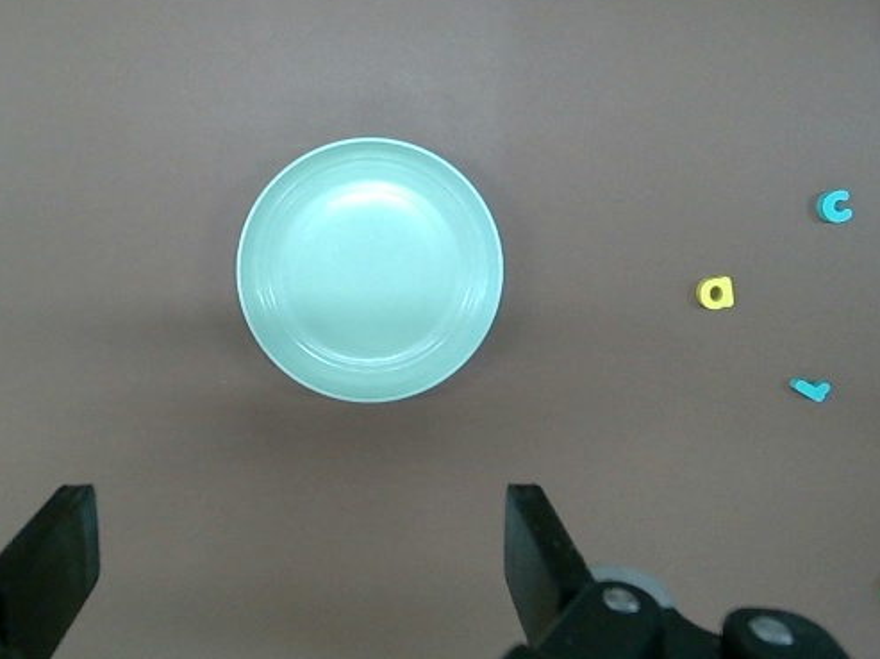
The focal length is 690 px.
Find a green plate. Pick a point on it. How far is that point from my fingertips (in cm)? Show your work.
Where the fingertips would meet: pixel (303, 499), depth: about 16.4 cm
Green plate: pixel (370, 256), depth: about 53.3 cm
Ahead = object depth - fingertip depth = 53.3 - 16.4 = 36.9 cm
Right of the fingertips: about 2.9 cm
Down from the fingertips: about -4.8 cm
Straight-line distance = sqrt(ahead^2 + right^2 + down^2) = sqrt(36.9^2 + 2.9^2 + (-4.8)^2) = 37.3 cm
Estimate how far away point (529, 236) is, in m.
0.537
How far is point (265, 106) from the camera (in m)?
0.533
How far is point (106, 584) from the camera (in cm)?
55.7
